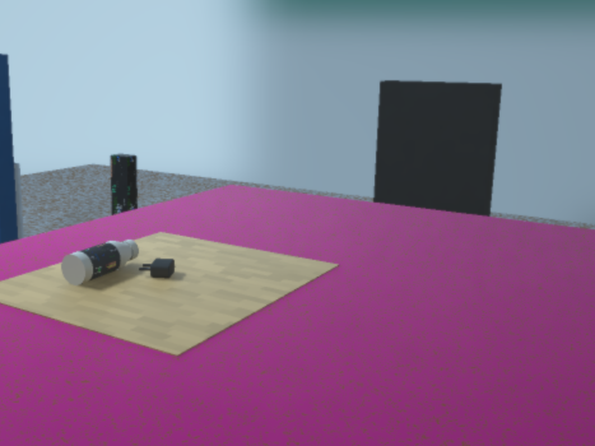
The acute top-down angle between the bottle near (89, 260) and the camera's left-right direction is 65 deg.
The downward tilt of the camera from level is 13 deg.
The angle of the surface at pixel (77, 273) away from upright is 0 deg.
